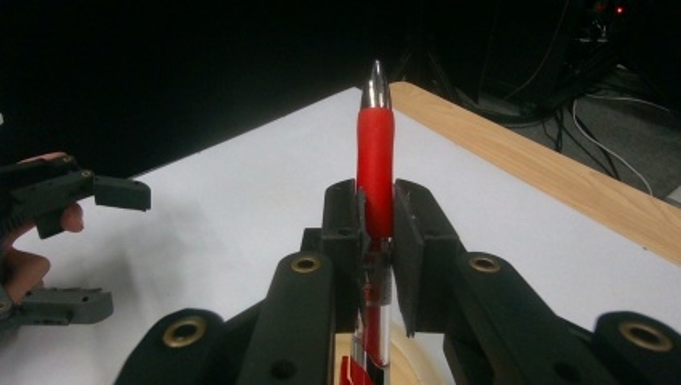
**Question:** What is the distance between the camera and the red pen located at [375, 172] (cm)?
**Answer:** Approximately 9.6 centimeters.

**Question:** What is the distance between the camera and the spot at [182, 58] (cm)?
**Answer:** Approximately 60.7 centimeters.

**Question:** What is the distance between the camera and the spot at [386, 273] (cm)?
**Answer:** Approximately 9.3 centimeters.

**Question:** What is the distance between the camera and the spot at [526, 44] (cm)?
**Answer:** Approximately 126.4 centimeters.

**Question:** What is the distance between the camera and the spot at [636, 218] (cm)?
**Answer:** Approximately 33.6 centimeters.

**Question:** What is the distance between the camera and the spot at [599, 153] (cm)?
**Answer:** Approximately 136.1 centimeters.

